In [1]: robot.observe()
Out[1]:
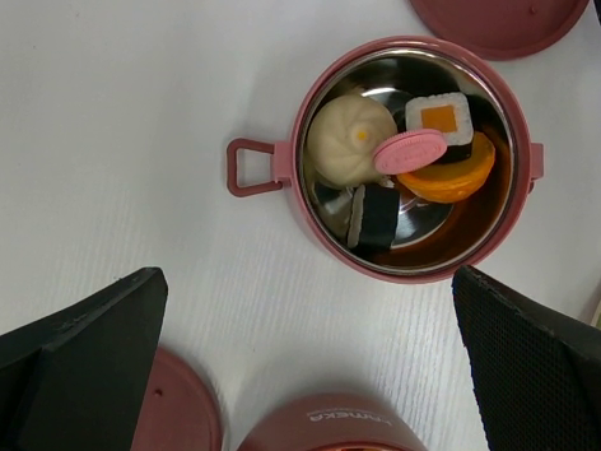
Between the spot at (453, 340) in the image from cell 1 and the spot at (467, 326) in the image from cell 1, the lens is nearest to the spot at (467, 326) in the image from cell 1.
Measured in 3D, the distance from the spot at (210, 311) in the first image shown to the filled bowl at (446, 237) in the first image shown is one hundred sixty-six millimetres.
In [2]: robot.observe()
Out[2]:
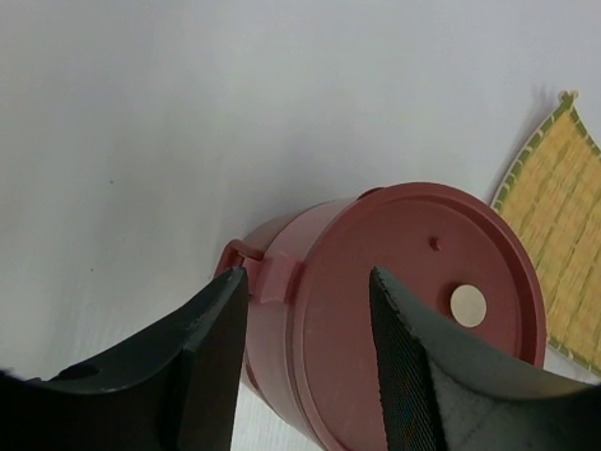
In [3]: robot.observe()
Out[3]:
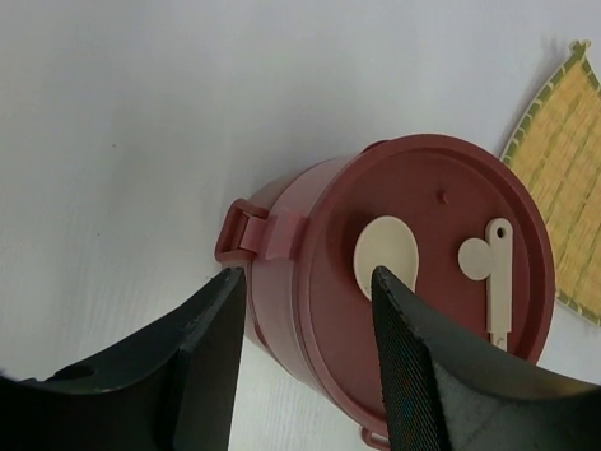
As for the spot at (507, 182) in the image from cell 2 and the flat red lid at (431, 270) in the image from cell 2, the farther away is the spot at (507, 182) in the image from cell 2.
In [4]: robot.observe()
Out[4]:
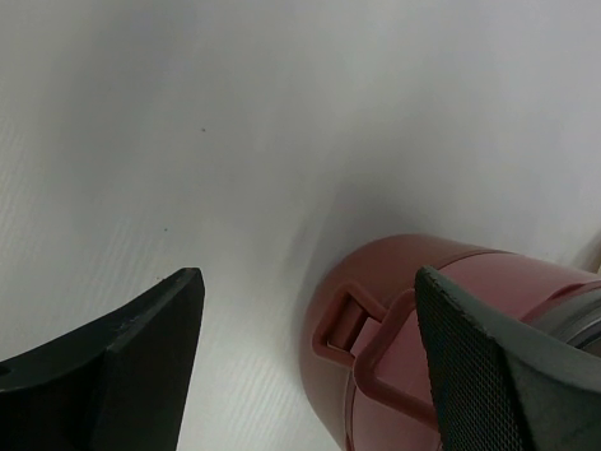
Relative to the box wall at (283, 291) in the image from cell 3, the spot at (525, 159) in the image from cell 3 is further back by two hundred forty-five millimetres.
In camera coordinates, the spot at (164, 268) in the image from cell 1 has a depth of three hundred thirty-seven millimetres.
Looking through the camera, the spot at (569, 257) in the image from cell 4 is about three hundred eighty-seven millimetres away.
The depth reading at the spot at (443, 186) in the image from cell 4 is three hundred forty-two millimetres.
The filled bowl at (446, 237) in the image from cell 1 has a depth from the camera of three hundred twenty-eight millimetres.
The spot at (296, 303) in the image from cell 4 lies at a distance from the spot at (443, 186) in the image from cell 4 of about one hundred twenty-nine millimetres.
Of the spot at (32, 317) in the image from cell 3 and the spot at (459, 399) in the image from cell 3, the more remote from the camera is the spot at (32, 317) in the image from cell 3.
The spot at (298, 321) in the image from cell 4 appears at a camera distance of three hundred nineteen millimetres.
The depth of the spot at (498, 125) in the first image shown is three hundred eight millimetres.
